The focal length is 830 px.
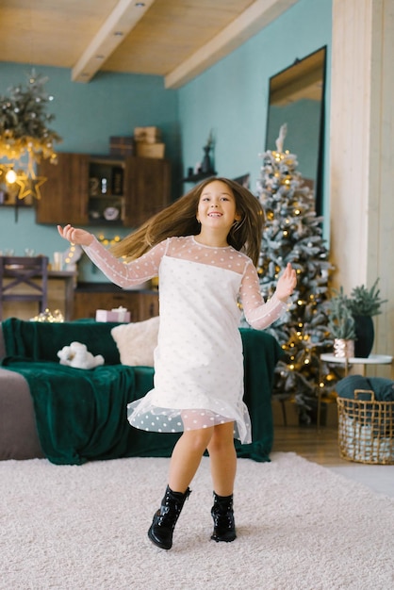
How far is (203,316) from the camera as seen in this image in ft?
8.45

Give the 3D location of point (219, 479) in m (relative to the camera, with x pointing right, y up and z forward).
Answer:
(0.07, -0.59, 2.65)

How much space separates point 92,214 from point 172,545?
6804 mm

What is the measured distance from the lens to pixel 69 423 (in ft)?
13.2

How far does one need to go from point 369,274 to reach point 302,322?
0.57 metres

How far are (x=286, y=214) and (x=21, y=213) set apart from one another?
172 inches

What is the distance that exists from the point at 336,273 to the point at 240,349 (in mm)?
2968

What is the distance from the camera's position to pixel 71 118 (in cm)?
919

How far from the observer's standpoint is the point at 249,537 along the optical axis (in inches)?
107

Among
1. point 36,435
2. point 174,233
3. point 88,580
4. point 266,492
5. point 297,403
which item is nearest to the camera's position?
point 88,580

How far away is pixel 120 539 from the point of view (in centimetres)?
265

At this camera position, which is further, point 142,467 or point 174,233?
point 142,467

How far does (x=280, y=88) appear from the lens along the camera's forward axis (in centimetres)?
683

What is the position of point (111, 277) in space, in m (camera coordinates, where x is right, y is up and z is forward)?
(-0.27, 0.05, 2.61)

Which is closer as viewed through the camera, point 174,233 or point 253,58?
point 174,233

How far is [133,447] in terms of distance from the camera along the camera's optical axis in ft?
13.6

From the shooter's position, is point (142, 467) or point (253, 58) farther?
point (253, 58)

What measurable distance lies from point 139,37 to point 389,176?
3.73 meters

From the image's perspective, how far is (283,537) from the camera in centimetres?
273

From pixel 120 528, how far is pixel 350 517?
33.2 inches

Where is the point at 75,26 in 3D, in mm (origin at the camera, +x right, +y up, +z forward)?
(-1116, 2471, 7629)

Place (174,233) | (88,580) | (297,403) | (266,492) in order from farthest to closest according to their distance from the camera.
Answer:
(297,403), (266,492), (174,233), (88,580)

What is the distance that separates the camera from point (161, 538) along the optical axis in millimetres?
2537
